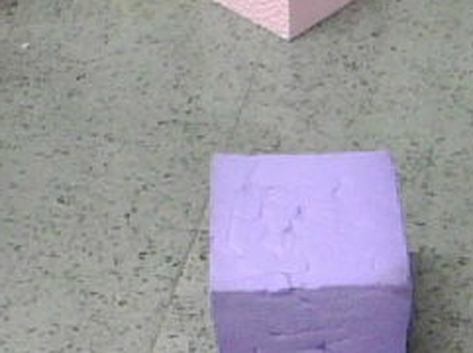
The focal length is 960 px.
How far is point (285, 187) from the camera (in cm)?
30.0
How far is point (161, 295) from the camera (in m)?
0.349
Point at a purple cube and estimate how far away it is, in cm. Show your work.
Location: (309, 240)
Endpoints: (210, 284), (410, 278)
Size in pixels = sqrt((410 - 210)^2 + (284 - 278)^2) = 200 px
Real size ≈ 5.7 cm
Depth = focal length * real size / size in pixels = 960 * 5.7 / 200 = 27.4 cm
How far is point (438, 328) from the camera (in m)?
0.340
